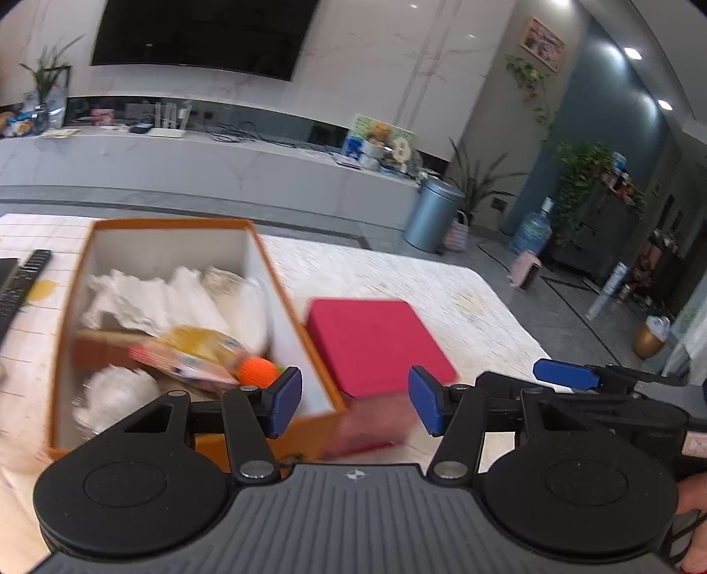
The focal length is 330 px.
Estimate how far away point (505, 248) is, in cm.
247.8
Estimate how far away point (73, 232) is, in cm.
41.9
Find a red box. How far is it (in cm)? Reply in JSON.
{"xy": [369, 343], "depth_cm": 28.4}
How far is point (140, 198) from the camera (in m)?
1.359
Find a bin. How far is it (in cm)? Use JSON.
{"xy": [440, 200], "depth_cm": 170.6}
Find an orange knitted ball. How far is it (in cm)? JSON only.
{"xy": [256, 371], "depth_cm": 29.2}
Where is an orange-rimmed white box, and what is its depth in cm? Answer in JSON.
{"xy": [141, 247], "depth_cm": 34.0}
